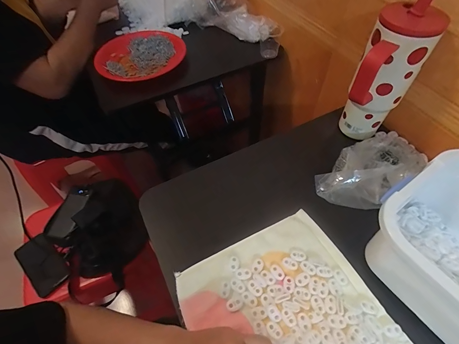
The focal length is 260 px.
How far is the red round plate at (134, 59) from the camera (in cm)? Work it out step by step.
Endpoints: (93, 65), (186, 48)
True size ≈ 25.9 cm
Size in pixels = √((186 − 93)² + (65 − 48)²) = 95 px
Distance = focal length × true size ÷ size in pixels = 260 × 25.9 ÷ 95 = 70.9 cm
